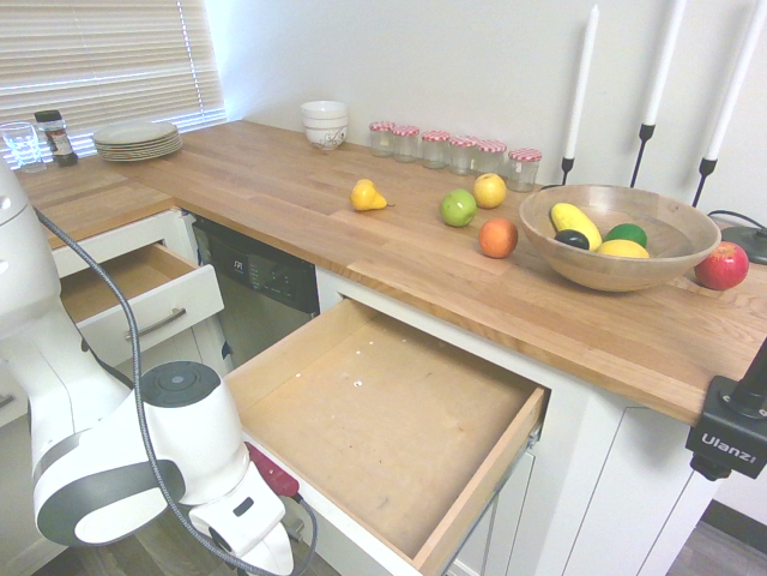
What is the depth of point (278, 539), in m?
0.486
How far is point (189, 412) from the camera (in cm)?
41.2
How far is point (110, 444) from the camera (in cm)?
39.1
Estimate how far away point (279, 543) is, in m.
0.486
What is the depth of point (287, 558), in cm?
49.7
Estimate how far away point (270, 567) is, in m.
0.480
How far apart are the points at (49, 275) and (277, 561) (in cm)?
36.4
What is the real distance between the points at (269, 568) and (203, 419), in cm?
18.6
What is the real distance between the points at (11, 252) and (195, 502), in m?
0.302
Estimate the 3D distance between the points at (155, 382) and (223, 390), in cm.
6.1
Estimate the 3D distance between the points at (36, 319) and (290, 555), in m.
0.358
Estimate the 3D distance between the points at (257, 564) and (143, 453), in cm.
17.4
